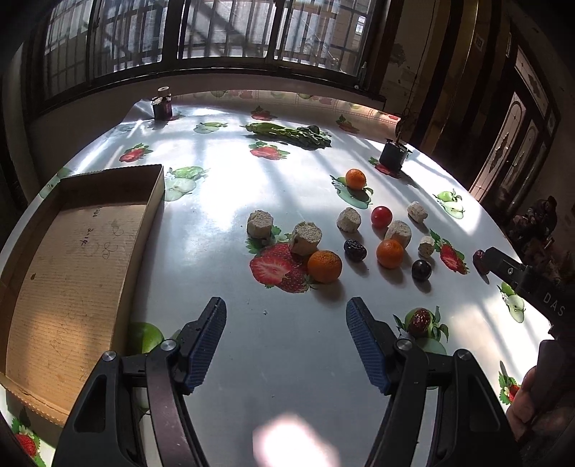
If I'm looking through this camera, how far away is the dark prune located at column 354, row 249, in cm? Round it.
22 cm
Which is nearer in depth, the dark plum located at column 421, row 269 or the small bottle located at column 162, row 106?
the dark plum
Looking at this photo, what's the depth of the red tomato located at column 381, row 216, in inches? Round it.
11 in
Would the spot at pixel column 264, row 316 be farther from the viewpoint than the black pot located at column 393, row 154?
no
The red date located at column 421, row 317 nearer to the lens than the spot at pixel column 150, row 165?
yes
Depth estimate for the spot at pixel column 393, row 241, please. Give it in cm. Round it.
23 cm
